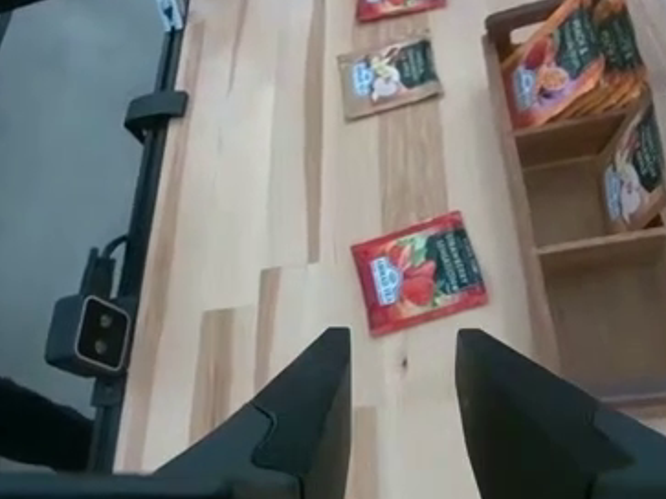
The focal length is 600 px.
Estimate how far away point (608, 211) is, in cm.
34.3
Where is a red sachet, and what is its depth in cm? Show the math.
Position in the image: (421, 276)
Edge pixels: (364, 291), (474, 256)
Span in the image = √((474 − 364)² + (291 − 256)²) = 115 px
Actual span ≈ 7.3 cm
Depth = focal length × actual span ÷ span in the image = 600 × 7.3 ÷ 115 = 38.1 cm
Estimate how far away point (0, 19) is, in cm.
238.8
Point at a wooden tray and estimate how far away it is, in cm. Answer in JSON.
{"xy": [615, 287], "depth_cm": 33.2}
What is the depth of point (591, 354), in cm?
32.1
